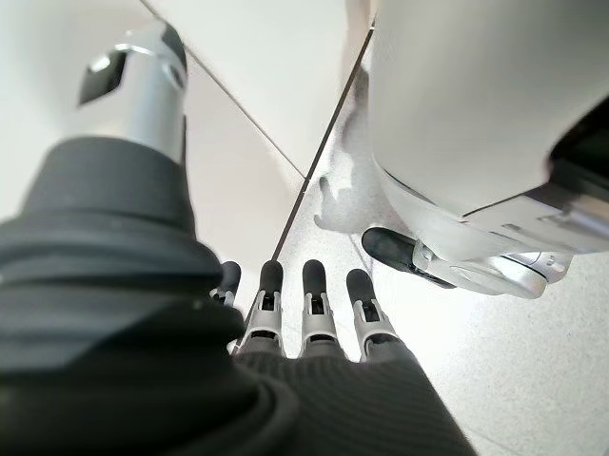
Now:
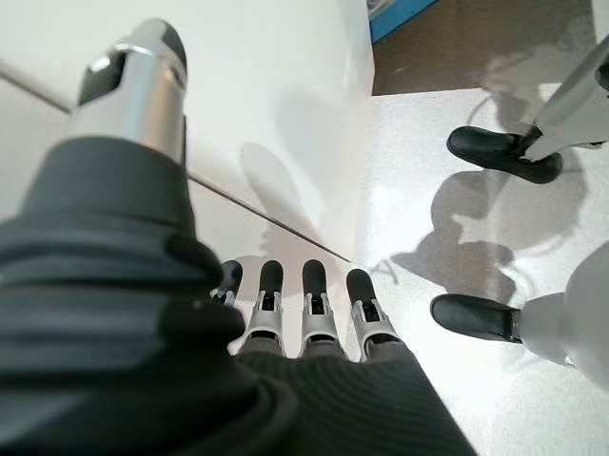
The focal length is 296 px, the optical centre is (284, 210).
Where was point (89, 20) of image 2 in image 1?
out of view
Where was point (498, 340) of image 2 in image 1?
[407, 270]
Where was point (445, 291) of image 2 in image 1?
[381, 225]
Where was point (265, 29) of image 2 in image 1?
out of view
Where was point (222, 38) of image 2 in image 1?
out of view
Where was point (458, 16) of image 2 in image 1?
out of view
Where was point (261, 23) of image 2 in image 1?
out of view
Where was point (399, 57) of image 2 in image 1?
out of view
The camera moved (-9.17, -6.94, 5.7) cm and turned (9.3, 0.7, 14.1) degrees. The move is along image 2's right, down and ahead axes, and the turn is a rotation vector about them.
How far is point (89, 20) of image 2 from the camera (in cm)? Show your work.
In image 1: out of view, so can't triangulate
Estimated depth ≈ 9.4 cm
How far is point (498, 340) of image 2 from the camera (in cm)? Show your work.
In image 1: (407, 270)
Lens distortion: too large to triangulate
Estimated depth ≈ 50.9 cm
